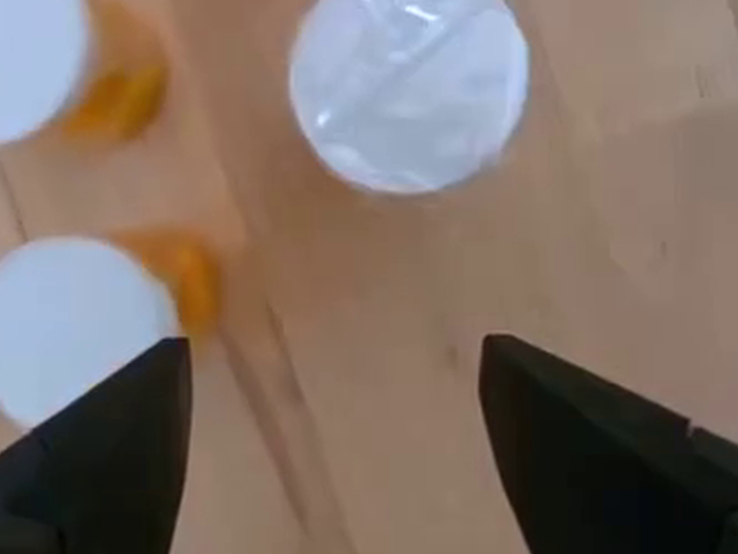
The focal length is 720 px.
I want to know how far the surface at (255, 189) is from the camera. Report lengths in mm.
Roughly 209 millimeters from the viewpoint.

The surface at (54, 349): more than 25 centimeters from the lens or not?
no

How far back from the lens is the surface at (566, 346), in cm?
21.2 centimeters from the camera.

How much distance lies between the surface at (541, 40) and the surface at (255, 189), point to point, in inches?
About 3.5 inches.

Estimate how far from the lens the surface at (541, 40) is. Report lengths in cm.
It's 20.1 centimeters away.

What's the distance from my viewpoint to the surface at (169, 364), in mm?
Roughly 91 millimeters from the viewpoint.

